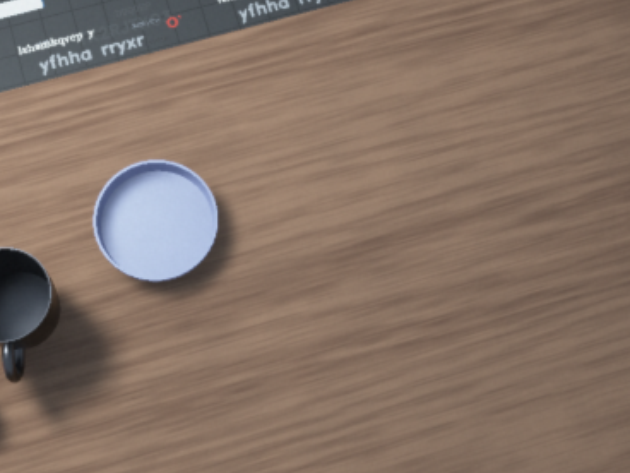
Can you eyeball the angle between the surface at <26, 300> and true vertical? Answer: 90 degrees
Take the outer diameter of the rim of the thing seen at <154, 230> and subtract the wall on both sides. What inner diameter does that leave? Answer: 0.106 m
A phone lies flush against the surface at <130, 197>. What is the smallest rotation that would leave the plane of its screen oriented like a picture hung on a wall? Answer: 90 degrees
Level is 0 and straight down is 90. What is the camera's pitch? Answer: 75 degrees
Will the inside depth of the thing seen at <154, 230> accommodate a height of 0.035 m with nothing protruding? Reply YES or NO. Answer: NO
